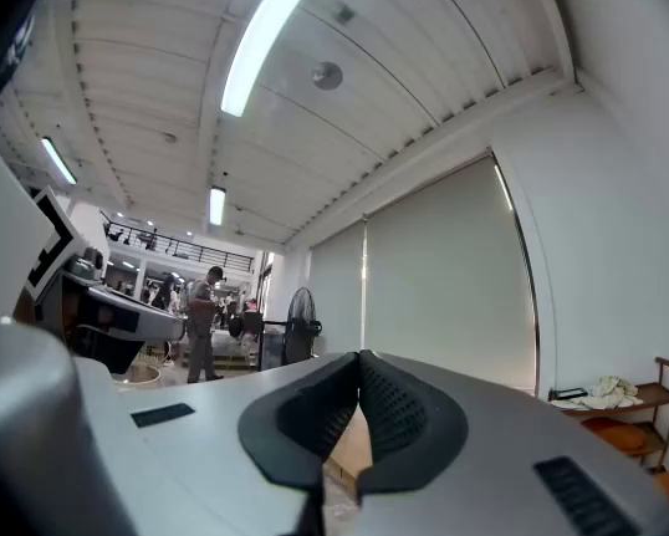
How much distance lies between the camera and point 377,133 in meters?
1.78

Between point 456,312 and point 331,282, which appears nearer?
point 456,312

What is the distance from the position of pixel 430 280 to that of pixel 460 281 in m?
0.32

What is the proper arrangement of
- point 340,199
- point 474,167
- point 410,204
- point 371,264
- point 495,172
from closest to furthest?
point 495,172
point 474,167
point 410,204
point 371,264
point 340,199

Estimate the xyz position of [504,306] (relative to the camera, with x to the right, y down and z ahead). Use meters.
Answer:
(1.298, 0.327, 1.115)

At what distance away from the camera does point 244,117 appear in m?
1.65

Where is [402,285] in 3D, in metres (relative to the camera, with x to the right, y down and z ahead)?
(0.759, 0.204, 2.036)

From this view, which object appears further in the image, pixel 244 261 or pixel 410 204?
pixel 244 261

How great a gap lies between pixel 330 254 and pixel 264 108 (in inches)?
100.46

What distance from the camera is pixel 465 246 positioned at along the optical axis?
4.814 ft

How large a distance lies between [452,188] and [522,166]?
2.535ft

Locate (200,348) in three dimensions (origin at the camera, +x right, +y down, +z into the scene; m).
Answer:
(-2.001, 1.207, 2.464)

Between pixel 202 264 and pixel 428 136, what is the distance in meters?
7.79

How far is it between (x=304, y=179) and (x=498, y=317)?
113.91 inches

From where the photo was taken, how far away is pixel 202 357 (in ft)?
8.07

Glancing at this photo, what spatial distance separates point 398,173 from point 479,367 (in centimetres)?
222.1

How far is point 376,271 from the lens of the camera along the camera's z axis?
2444 mm

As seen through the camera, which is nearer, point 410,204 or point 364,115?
point 364,115

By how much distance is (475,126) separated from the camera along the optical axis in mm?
1210

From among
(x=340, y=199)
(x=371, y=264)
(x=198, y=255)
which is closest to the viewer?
(x=371, y=264)

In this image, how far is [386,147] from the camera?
1938mm

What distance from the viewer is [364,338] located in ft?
7.81

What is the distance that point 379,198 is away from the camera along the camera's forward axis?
2.42 m
